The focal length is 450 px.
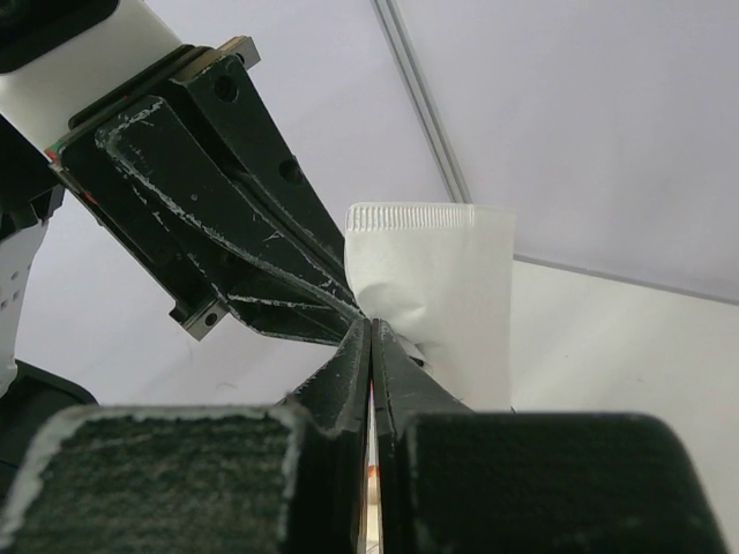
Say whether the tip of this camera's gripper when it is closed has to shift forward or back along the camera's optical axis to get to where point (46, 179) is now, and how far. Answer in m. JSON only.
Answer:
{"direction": "forward", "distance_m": 0.074}

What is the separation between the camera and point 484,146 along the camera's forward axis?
83.0 centimetres

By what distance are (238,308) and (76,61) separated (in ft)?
0.33

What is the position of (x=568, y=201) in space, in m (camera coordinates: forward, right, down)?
(0.758, 0.327, -0.132)

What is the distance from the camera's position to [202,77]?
0.14m

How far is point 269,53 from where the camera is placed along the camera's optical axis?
72.0 cm

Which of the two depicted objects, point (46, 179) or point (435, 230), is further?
point (46, 179)

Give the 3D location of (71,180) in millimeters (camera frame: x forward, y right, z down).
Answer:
(136, -93, -30)

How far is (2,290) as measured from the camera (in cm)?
26.4

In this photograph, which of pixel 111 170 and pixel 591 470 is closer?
pixel 591 470

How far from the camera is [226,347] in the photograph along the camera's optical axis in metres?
0.79

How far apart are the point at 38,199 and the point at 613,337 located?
0.69m

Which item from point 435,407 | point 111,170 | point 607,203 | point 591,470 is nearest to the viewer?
point 591,470

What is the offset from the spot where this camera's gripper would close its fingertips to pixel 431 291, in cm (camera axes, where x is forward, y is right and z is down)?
(0.7, 2.1, -1.3)

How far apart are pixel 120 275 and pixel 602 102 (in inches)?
28.80

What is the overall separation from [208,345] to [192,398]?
98 mm

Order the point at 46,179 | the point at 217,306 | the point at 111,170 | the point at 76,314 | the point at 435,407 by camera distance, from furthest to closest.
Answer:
the point at 76,314
the point at 46,179
the point at 217,306
the point at 111,170
the point at 435,407

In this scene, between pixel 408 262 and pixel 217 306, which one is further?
pixel 217 306

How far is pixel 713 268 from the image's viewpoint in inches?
24.88

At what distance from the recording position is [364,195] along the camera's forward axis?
86.5 cm

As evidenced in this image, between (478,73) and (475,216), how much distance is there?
669 millimetres

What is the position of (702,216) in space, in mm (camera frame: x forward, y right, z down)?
(597, 439, -85)

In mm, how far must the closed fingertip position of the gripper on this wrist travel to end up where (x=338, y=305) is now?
15

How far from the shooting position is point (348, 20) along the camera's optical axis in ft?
2.54

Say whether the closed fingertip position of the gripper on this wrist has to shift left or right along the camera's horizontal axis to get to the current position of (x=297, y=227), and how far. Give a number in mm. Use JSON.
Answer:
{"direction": "left", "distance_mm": 25}

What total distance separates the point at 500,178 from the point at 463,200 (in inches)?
4.86

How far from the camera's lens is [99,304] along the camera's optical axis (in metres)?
0.67
